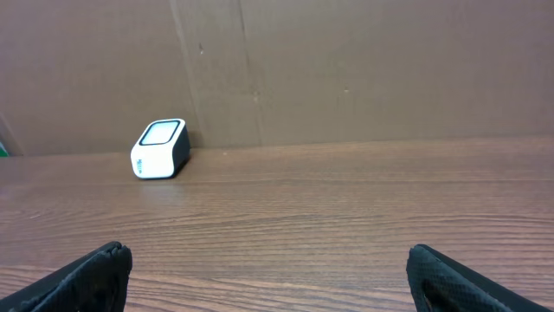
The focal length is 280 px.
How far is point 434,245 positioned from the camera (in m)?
0.32

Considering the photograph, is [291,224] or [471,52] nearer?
[291,224]

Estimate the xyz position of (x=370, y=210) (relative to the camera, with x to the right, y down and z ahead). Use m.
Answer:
(0.135, 0.078, 0.396)

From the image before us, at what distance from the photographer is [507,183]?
41.2 centimetres

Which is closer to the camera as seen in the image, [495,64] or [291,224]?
[291,224]

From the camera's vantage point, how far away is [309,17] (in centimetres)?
52.4

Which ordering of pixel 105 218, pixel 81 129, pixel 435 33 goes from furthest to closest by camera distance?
pixel 81 129
pixel 435 33
pixel 105 218

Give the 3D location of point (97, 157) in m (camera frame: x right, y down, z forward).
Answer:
(-0.461, 0.007, 0.726)

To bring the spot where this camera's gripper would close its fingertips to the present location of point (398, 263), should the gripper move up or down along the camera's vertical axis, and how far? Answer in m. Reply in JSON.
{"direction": "down", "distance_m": 0.085}

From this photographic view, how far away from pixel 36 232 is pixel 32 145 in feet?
1.69

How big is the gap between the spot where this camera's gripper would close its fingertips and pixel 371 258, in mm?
265

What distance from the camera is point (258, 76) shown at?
0.59 metres

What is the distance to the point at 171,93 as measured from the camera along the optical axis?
64.8 centimetres

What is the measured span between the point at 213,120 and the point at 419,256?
0.61 metres

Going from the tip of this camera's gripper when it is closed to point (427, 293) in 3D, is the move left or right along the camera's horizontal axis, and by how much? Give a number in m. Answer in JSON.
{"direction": "right", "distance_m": 0.046}

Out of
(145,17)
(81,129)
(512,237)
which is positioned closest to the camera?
(512,237)

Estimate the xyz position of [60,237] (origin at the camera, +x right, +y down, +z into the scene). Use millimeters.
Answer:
(-333, 128, 432)

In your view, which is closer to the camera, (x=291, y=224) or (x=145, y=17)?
(x=291, y=224)

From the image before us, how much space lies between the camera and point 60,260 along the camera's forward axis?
38.2 cm

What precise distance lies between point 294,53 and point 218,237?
377 millimetres

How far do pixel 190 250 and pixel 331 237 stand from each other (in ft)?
0.60

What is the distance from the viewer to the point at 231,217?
42.5cm

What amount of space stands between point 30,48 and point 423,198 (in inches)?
35.75

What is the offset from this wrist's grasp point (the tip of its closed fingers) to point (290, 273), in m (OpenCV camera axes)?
(0.018, 0.099, 0.221)

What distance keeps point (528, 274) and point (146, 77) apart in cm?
72.2

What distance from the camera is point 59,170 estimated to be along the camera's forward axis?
679mm

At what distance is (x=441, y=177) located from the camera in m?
0.45
